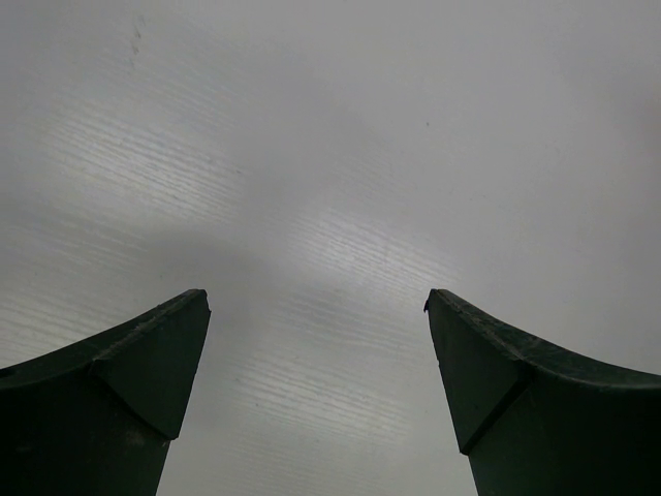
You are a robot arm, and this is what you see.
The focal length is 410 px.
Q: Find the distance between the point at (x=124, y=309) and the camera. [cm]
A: 21.9cm
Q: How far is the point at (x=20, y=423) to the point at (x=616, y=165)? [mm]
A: 413mm
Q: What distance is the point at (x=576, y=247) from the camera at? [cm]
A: 33.0cm
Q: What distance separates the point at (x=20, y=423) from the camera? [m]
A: 0.061m
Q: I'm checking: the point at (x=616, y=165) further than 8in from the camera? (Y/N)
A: Y
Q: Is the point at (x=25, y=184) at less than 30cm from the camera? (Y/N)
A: Y
